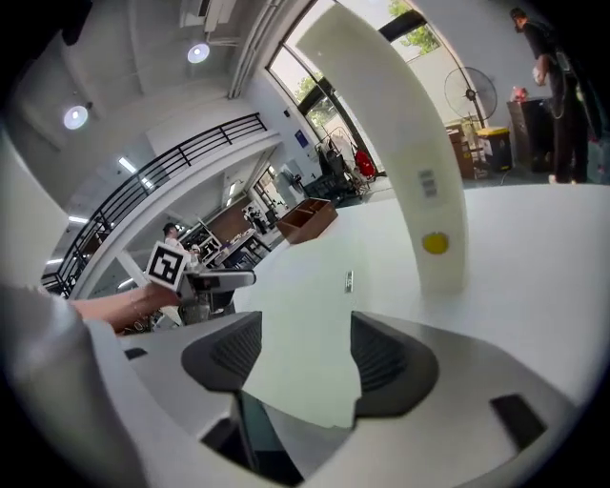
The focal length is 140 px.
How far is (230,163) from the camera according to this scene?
312.5 cm

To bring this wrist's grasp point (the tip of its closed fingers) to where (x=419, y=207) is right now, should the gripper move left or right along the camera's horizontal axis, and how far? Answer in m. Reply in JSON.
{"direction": "right", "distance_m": 0.112}

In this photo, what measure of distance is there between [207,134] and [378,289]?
189.02 inches

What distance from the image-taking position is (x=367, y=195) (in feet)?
8.716

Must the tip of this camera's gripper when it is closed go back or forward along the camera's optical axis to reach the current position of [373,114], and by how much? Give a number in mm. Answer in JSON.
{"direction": "back", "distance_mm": 21}

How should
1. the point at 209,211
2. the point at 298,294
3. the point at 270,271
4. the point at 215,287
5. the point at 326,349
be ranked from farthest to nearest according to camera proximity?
1. the point at 209,211
2. the point at 270,271
3. the point at 298,294
4. the point at 215,287
5. the point at 326,349

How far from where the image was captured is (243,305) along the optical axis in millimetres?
415

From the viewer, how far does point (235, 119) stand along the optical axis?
3.199 meters

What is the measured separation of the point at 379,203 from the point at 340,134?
3214mm

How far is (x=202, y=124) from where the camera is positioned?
2799mm

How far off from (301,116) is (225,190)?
3492mm

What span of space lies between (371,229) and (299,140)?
4.107m

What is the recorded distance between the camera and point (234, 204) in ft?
17.111

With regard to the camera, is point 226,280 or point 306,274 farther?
point 306,274

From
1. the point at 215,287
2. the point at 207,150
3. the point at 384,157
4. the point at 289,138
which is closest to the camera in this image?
the point at 384,157

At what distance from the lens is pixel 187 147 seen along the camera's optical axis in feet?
8.686

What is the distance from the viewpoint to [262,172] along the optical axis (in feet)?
16.231

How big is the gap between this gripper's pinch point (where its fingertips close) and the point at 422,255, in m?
0.149

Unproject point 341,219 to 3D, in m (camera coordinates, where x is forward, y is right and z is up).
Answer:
(0.530, 0.140, 0.077)

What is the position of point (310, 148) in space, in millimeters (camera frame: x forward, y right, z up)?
(3428, 147, 2439)

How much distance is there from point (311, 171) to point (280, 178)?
1.067 m

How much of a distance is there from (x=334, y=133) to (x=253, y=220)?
13.278ft

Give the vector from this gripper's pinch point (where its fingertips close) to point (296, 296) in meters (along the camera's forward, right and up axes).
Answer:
(0.210, -0.011, -0.079)

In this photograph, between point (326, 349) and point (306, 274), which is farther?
point (306, 274)

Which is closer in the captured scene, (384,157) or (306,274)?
(384,157)

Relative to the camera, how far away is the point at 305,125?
10.250ft

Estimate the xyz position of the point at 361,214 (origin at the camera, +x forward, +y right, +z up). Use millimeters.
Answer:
(469, 196, 86)
